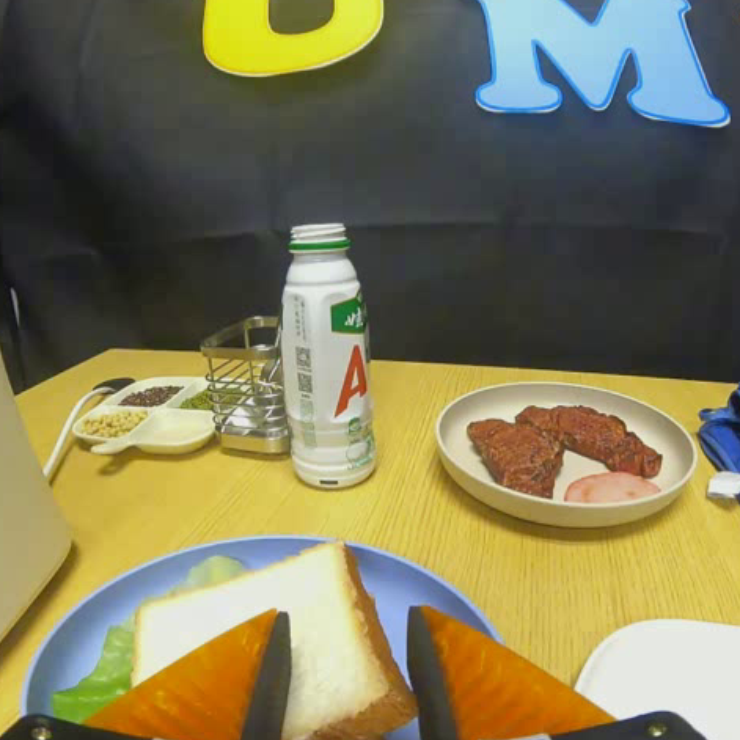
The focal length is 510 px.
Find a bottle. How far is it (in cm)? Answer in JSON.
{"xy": [327, 362], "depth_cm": 34.0}
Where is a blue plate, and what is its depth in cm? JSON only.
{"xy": [424, 582], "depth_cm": 23.9}
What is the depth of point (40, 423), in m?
0.495
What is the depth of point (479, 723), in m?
0.078
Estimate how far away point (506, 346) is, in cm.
63.5
